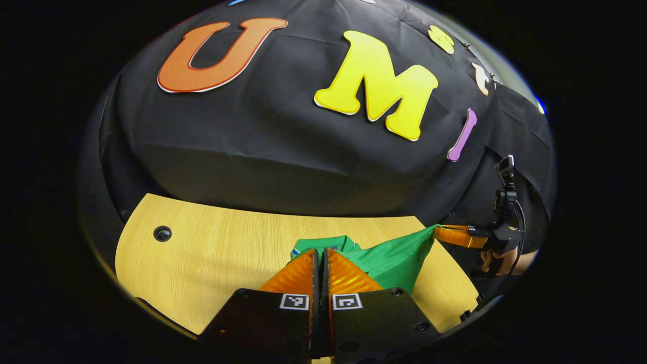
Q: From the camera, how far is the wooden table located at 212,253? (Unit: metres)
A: 0.254m.
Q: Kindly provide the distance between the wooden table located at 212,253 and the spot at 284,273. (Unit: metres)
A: I'd say 0.277m.
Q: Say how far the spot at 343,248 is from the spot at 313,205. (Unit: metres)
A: roughly 0.162m
